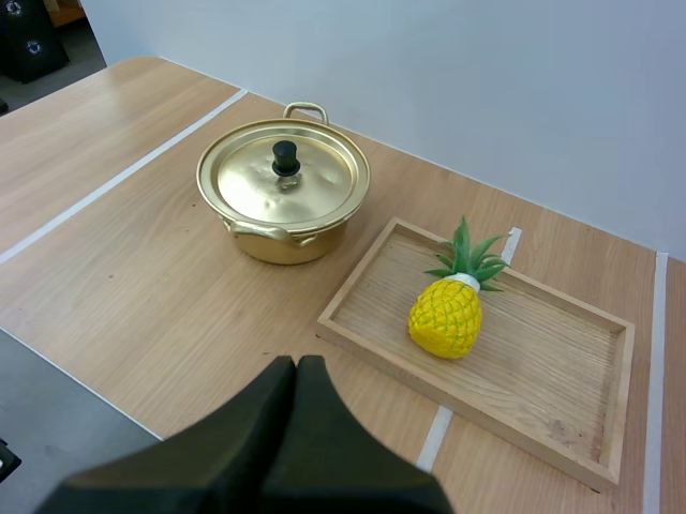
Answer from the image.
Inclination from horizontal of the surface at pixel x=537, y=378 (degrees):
0 deg
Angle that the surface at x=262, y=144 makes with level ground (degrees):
10 deg
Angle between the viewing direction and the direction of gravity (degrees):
40 deg
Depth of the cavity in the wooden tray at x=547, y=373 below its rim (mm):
16 mm
